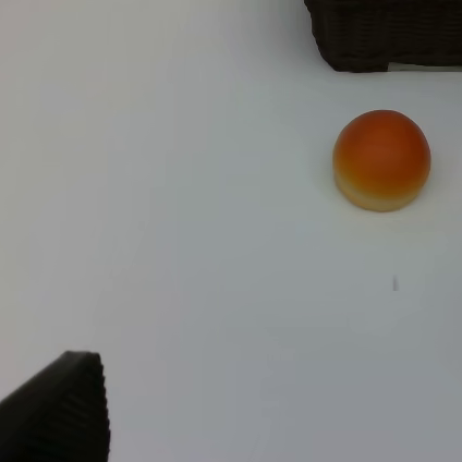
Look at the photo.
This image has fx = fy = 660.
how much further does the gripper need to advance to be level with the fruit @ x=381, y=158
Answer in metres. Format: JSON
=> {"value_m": 0.300}
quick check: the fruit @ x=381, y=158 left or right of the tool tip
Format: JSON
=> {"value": "right"}
